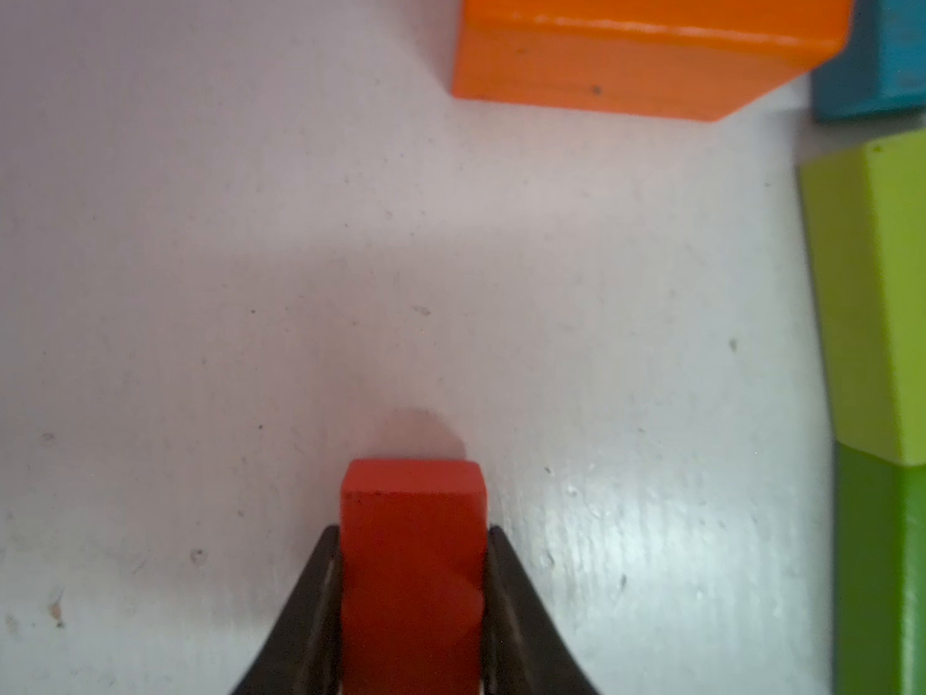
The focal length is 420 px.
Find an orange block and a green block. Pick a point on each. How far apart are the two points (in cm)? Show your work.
Orange block: at (667, 32), depth: about 6.4 cm
Green block: at (870, 188), depth: about 7.9 cm
Difference across the image: about 5.2 cm
Depth difference = 7.9 - 6.4 = 1.5 cm
Straight-line distance = sqrt(difference across the image^2 + depth difference^2) = sqrt(5.2^2 + 1.5^2) = 5.4 cm
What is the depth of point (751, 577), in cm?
9.8
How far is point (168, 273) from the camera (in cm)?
9.9
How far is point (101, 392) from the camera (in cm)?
10.2
